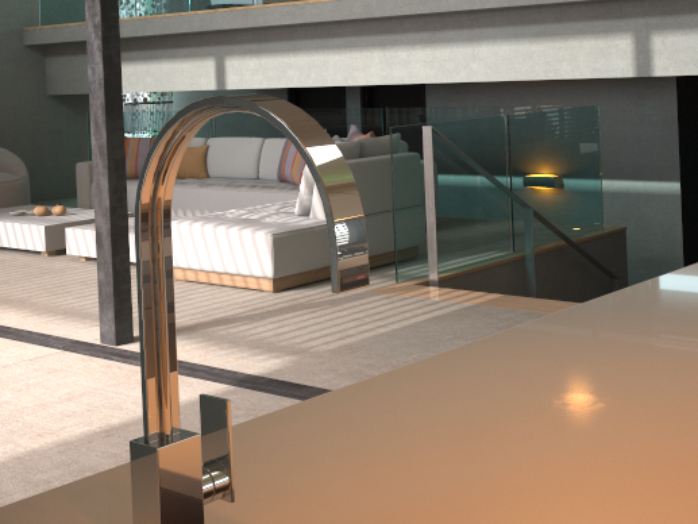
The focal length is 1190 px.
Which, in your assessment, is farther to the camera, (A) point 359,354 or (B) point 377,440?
(A) point 359,354

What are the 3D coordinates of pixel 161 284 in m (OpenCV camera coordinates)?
(-0.18, 0.02, 1.13)

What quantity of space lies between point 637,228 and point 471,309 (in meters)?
4.53

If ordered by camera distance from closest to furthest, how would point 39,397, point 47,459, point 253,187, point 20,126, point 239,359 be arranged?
point 47,459, point 39,397, point 239,359, point 253,187, point 20,126

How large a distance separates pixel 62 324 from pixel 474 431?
5.42 meters

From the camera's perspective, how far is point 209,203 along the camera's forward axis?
33.1ft

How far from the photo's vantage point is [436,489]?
135 cm

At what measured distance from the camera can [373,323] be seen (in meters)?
6.48

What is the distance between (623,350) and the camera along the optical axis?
6.37 ft

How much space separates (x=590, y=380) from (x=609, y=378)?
3cm

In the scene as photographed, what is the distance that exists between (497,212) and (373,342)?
2695 millimetres

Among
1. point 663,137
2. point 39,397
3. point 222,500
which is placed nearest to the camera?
point 222,500

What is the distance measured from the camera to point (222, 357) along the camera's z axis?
583cm

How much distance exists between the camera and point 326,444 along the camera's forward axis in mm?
1513

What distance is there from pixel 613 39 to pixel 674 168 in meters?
2.03

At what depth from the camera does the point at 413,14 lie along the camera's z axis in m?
9.58

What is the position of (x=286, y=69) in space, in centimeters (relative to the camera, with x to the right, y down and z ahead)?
(-57, -177, 1093)

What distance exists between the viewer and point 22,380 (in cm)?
558

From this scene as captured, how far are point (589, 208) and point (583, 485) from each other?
8.32m

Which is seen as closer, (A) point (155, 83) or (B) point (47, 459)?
(B) point (47, 459)

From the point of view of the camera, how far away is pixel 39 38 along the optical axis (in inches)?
502

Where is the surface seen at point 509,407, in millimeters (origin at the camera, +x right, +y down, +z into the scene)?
(212, 189, 1652)

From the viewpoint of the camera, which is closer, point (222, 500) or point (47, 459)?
point (222, 500)
